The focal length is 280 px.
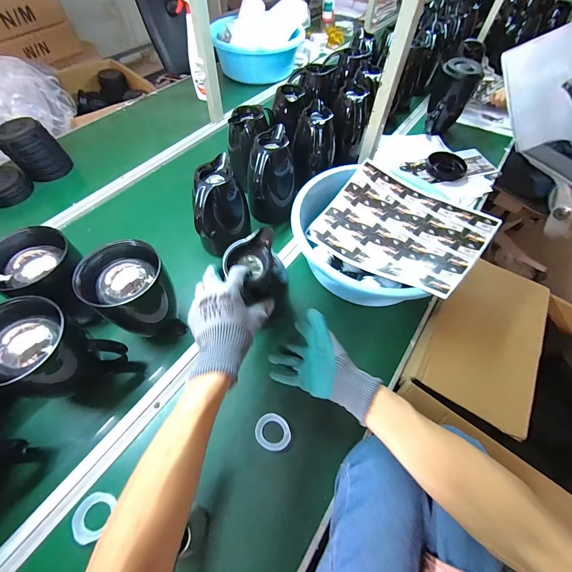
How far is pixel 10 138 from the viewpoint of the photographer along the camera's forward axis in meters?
0.766

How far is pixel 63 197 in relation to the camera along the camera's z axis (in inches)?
35.19

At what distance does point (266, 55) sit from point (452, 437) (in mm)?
1448

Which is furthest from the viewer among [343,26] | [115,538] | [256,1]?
[343,26]

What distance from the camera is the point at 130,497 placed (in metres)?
0.252

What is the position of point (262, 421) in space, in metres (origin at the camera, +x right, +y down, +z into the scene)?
(-0.042, 0.245, 0.503)

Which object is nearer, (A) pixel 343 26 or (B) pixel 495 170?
(B) pixel 495 170

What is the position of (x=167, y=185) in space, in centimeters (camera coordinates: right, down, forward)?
(-35.7, -30.3, 85.1)

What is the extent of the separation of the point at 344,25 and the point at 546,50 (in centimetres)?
108.3

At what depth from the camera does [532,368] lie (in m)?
0.589

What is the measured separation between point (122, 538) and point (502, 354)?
72.7 cm

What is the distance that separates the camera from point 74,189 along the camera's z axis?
35.77 inches

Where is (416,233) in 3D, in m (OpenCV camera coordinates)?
(0.288, -0.115, 0.621)

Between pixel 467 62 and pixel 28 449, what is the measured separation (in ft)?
4.948

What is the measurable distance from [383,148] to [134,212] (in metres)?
0.847

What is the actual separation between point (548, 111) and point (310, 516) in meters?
1.430

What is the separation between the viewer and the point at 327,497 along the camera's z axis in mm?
460

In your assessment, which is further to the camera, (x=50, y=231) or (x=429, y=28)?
(x=429, y=28)

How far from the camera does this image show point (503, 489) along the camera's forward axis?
0.280 meters

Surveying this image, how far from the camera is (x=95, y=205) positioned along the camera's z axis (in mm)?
756

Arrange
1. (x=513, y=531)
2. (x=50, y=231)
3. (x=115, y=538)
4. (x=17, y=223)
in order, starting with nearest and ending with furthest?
(x=115, y=538)
(x=513, y=531)
(x=50, y=231)
(x=17, y=223)

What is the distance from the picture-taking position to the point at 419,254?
59.0cm
